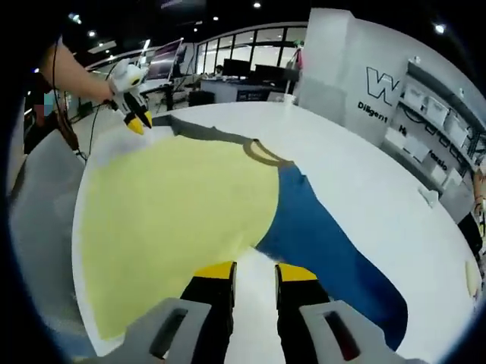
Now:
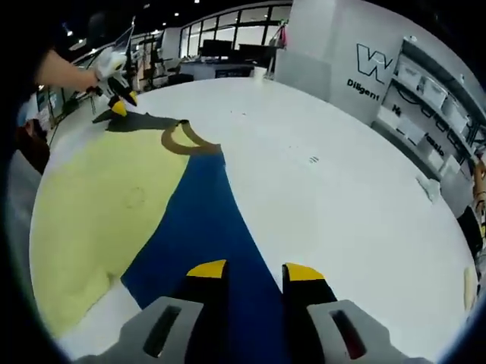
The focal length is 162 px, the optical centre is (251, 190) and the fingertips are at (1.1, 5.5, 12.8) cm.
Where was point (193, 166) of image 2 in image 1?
[282, 175]
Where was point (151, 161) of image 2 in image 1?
[246, 167]
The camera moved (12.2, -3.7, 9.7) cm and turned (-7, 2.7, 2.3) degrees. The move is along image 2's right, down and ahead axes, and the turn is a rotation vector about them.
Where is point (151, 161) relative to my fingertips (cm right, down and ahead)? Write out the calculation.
In image 1: (246, 167)
Lens distortion: too large to triangulate
Depth by eye ≈ 20.4 cm
Right of the camera ≈ -15.0 cm
Down from the camera ≈ -4.2 cm
From the fingertips = (right, down, depth) - fingertips = (-15.0, -4.2, 20.4) - (1.1, 5.5, 12.8) = (-16.1, -9.7, 7.6) cm
Would closing now pinch that exact spot? no
